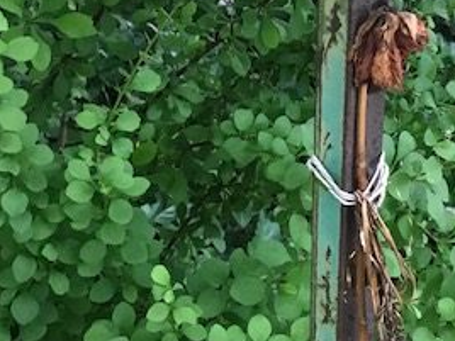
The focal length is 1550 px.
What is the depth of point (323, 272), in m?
1.40
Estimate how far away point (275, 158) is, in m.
1.69
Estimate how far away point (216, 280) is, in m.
1.60
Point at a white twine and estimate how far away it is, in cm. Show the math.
Pixel: (360, 194)
Edge pixels: (311, 173), (386, 190)
Size in the image = √((386 − 311)² + (190 − 173)²) = 77 px
Actual size ≈ 6.7 cm
Depth = focal length × actual size / size in the image = 1550 × 6.7 / 77 = 134.9 cm
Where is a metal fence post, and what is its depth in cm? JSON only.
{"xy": [343, 7], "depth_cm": 130.9}
